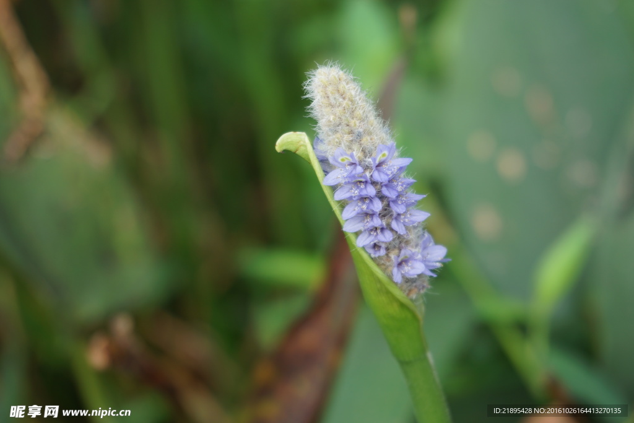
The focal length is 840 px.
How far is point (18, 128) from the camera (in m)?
0.430
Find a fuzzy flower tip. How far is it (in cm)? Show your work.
Position in the image: (371, 180)
Opposite edges: (318, 68), (421, 290)
Apparent span = √((421 − 318)² + (290 − 68)²) = 245 px
True span ≈ 7.3 cm
Distance from the camera = focal length × true span ÷ apparent span = 840 × 7.3 ÷ 245 = 25.0 cm
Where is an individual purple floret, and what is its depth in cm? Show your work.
Position in the image: (431, 254)
Opposite edges: (428, 232), (434, 275)
Apparent span = √((434 − 428)² + (275 − 232)²) = 43 px
True span ≈ 1.4 cm
Distance from the camera = focal length × true span ÷ apparent span = 840 × 1.4 ÷ 43 = 27.3 cm
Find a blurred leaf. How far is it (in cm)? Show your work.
Position in the image: (562, 264)
Opposite edges: (537, 311), (587, 218)
Apparent span = √((587 − 537)² + (311 − 218)²) = 106 px
True span ≈ 4.3 cm
Distance from the camera = focal length × true span ÷ apparent span = 840 × 4.3 ÷ 106 = 34.1 cm
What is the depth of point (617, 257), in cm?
36.5
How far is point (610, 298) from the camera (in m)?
0.366
